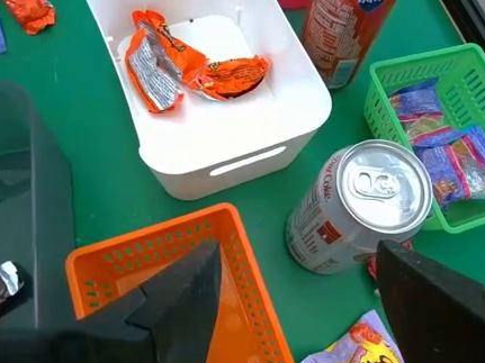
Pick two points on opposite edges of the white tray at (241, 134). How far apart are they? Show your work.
Physical size ≈ 15.1 cm
Edges: (129, 104), (301, 45)
Size in the image = √((301 − 129)² + (104 − 45)²) = 182 px
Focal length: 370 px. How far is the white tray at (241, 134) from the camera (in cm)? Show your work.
Distance from the camera = focal length × physical size / size in the image = 370 × 15.1 / 182 = 30.7 cm
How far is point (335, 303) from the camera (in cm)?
29.3
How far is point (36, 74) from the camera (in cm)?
32.9
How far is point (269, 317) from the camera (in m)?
0.231
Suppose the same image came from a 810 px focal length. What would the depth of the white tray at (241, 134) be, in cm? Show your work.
Distance from the camera = focal length × physical size / size in the image = 810 × 15.1 / 182 = 67.2 cm
